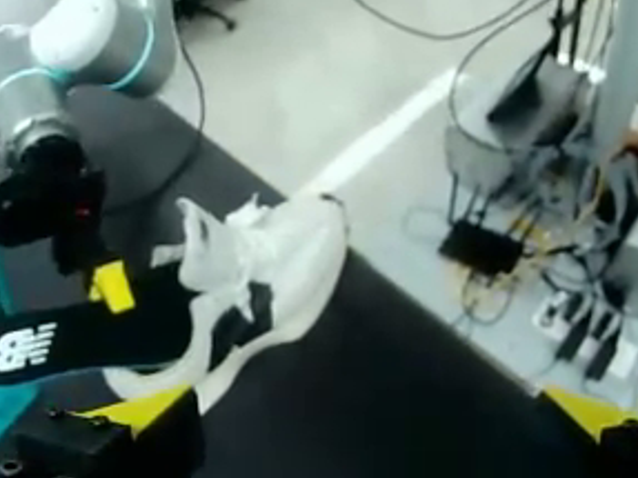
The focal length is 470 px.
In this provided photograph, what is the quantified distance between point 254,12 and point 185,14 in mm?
446

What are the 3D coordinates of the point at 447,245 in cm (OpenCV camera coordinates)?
(33.4, 1.9, 118.9)

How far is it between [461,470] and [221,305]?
251 mm

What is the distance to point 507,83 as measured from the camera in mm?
1179

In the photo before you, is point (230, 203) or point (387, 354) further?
point (230, 203)

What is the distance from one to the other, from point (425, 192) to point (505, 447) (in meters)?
1.04

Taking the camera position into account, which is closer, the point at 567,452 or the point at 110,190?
the point at 567,452

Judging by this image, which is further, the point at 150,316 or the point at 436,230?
the point at 436,230

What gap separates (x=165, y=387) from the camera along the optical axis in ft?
1.27

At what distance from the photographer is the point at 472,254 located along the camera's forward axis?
1154 mm

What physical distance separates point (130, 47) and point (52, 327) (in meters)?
0.31

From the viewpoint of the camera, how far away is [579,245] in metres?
1.04

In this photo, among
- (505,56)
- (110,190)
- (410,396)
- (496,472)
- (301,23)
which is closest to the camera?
(496,472)

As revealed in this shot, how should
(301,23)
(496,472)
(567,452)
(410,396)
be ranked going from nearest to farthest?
(567,452) < (496,472) < (410,396) < (301,23)

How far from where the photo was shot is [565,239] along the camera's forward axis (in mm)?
1060

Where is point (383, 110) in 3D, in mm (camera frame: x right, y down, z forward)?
(244, -496, 1750)

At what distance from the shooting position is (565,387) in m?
0.90

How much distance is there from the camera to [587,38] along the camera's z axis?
1.69 metres

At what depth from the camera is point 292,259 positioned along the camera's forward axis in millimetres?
446

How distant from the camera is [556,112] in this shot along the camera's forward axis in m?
1.08

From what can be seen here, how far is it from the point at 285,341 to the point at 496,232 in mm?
869

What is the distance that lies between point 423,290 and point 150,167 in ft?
2.49

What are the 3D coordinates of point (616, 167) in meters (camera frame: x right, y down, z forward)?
(0.702, -0.164, 0.944)
